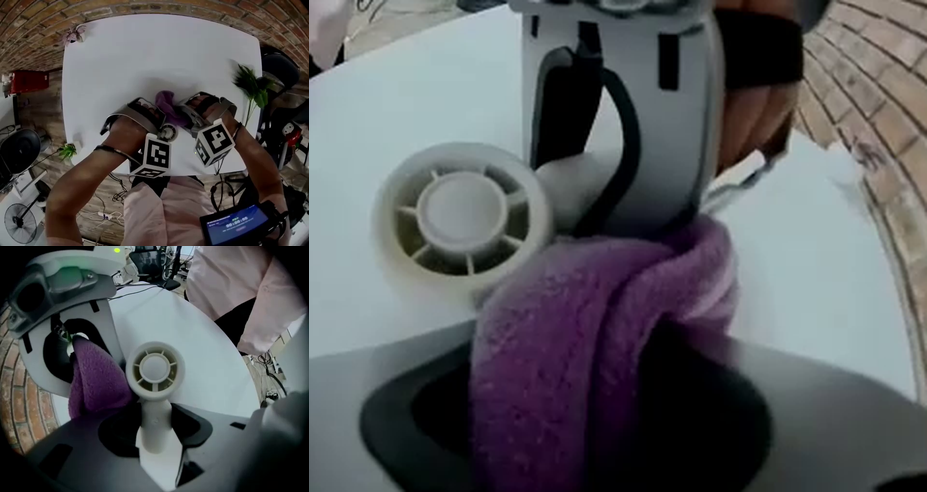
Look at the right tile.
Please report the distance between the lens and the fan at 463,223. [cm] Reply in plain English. The camera's distance to the fan at 463,223 comes out to 10.1 centimeters.
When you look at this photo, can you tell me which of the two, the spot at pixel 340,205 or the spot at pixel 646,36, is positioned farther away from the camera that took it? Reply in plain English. Of the two, the spot at pixel 340,205 and the spot at pixel 646,36, the farther is the spot at pixel 340,205.
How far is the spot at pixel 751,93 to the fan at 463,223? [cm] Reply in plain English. The direct distance between the spot at pixel 751,93 and the fan at 463,223 works out to 10.8 centimeters.
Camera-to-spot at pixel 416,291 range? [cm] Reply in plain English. The spot at pixel 416,291 lies at roughly 9.1 centimeters from the camera.
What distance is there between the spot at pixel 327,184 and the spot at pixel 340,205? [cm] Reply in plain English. The segment joining the spot at pixel 327,184 and the spot at pixel 340,205 has a length of 1.8 centimeters.
